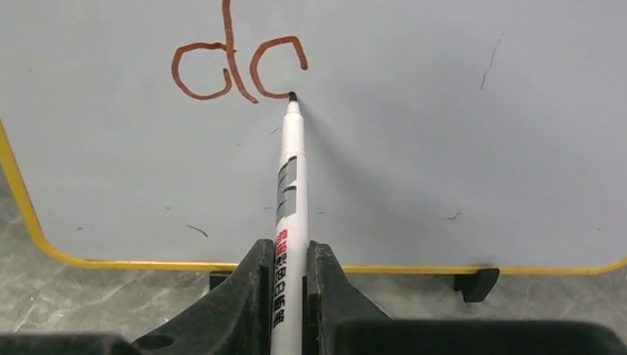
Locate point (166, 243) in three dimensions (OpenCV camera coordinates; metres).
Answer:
(-0.076, 0.034, 0.247)

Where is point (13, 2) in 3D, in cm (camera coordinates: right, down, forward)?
(-9.7, -5.6, 15.7)

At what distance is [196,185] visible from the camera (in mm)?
221

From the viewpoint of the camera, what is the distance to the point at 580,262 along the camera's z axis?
0.968 ft

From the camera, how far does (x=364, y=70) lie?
187 millimetres

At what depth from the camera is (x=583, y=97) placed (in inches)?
8.05

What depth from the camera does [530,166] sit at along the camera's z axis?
0.759 feet

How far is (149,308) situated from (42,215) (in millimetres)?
86

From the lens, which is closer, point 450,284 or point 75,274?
point 75,274

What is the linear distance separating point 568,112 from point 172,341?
19.6 centimetres

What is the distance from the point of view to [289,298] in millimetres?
121

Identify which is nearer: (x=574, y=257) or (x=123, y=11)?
(x=123, y=11)

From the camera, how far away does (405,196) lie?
239mm

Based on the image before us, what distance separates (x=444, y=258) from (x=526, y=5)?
15.2 cm

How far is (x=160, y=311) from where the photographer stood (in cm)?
28.0

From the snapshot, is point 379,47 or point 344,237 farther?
point 344,237

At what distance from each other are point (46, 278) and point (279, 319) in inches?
8.31

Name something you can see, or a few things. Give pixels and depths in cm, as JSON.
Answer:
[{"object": "white marker", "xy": [288, 208], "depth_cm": 14.6}, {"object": "board", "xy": [524, 86], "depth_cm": 19.8}]
